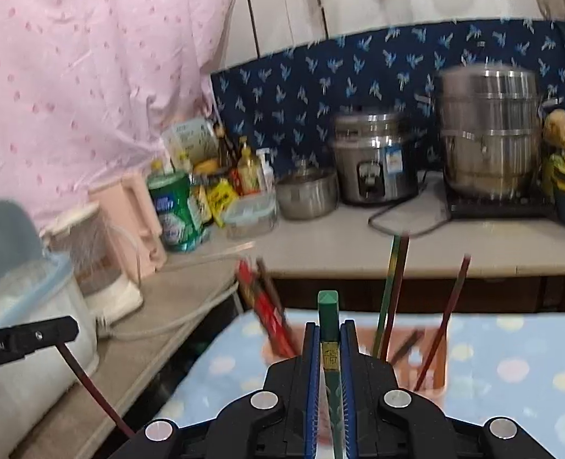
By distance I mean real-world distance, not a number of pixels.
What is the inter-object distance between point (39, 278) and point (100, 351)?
0.691 feet

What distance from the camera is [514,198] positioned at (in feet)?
2.238

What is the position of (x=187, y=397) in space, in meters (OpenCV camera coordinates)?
(-0.159, 0.260, 0.481)

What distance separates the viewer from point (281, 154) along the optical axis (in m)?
1.326

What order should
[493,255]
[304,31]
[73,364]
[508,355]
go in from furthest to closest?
[304,31]
[493,255]
[508,355]
[73,364]

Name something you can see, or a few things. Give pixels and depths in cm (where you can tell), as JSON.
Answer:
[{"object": "pink holder", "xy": [431, 359], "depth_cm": 30.2}, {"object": "green chopstick", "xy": [330, 348]}]

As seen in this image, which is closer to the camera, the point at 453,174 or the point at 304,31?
the point at 453,174

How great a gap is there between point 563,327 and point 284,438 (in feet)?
1.815

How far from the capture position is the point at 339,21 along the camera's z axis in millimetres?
1074

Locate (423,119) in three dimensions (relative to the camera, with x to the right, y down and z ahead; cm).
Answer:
(45.5, -37.4, 102.1)

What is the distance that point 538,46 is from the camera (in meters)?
0.741

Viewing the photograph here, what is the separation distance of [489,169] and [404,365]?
1.834 feet

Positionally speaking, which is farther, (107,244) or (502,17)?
(502,17)

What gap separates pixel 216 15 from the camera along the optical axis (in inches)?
43.85

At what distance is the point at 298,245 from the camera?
2.682ft

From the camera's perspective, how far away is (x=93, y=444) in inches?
13.55

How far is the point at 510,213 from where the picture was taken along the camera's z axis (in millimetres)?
677

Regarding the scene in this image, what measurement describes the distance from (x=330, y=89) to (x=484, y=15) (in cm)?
63.5
